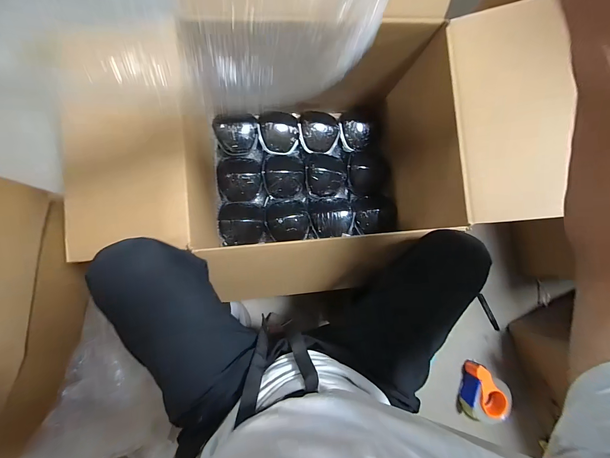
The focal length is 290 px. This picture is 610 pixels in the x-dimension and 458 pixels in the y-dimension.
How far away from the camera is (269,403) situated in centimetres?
42.9

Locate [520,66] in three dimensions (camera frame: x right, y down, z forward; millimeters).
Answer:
(337, -253, 446)

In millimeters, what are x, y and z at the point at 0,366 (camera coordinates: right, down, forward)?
(-508, 229, 476)

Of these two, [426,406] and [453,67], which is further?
[426,406]

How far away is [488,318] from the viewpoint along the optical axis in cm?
92.7

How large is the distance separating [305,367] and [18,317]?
505mm

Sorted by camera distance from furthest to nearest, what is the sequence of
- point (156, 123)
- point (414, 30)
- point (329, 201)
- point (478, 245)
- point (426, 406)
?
point (426, 406), point (329, 201), point (414, 30), point (156, 123), point (478, 245)

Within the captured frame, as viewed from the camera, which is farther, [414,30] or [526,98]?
[414,30]

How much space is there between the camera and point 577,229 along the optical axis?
28.0 centimetres

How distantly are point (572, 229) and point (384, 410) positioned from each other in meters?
0.274

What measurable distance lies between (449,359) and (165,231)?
943 millimetres

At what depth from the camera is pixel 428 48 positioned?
2.061 feet

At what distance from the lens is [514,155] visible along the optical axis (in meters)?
0.488

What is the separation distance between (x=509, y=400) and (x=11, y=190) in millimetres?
1313

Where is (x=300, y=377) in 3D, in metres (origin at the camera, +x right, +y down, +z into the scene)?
(-0.007, 0.230, 0.445)

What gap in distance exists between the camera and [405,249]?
52.7 centimetres

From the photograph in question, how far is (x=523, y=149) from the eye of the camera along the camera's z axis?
47.2 cm

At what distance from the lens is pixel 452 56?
1.883 ft

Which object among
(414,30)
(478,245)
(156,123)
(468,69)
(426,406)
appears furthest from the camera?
(426,406)

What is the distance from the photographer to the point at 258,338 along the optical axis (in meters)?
0.531

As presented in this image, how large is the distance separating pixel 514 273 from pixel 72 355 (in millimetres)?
1324

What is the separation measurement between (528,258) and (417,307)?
0.617 meters

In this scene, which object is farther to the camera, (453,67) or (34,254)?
(453,67)
